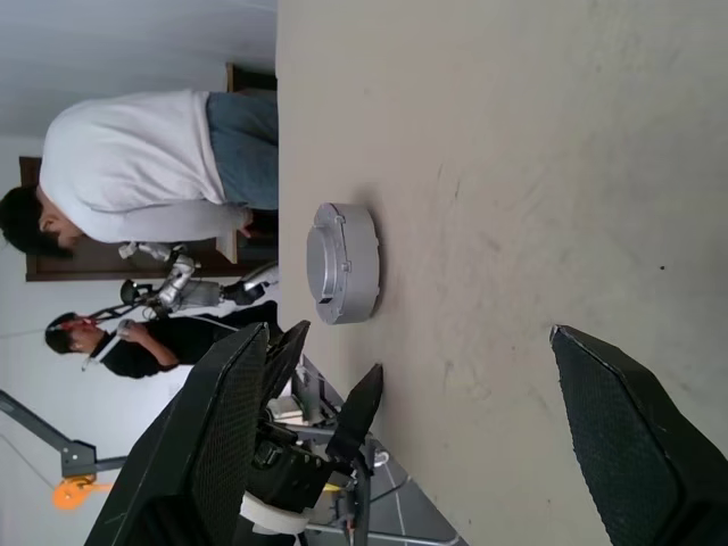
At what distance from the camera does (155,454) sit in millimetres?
64

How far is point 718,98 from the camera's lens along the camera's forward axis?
0.11 meters

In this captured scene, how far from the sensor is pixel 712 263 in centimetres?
11.7

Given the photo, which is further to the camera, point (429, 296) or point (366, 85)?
point (366, 85)

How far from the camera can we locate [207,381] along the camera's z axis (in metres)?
0.08

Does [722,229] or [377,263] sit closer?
[722,229]

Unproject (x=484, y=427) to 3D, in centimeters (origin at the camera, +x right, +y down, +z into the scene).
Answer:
(5.8, 7.0, 20.5)

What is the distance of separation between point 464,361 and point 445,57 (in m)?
0.15

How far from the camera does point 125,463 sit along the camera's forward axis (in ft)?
0.21

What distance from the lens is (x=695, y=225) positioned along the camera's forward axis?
11.9cm

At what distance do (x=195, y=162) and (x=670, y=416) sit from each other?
3.586 ft

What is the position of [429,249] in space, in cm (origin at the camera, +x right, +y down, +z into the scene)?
(3.9, -1.3, 24.3)

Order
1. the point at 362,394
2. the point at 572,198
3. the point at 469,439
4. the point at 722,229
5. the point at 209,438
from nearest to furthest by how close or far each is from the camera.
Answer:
1. the point at 209,438
2. the point at 722,229
3. the point at 572,198
4. the point at 469,439
5. the point at 362,394

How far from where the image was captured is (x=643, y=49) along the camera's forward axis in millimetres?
128

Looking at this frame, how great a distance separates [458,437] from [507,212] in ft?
0.38

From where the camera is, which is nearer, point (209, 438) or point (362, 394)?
point (209, 438)

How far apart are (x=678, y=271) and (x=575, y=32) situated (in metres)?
0.09

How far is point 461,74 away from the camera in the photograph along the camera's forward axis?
0.21 m

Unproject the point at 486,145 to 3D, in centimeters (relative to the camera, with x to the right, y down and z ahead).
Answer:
(5.5, -5.6, 19.3)

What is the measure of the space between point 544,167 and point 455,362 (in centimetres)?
10.6

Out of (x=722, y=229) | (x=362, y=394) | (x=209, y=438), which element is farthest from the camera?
(x=362, y=394)

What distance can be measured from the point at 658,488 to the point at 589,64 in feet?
0.43

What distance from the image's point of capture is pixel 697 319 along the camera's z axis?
0.398 ft
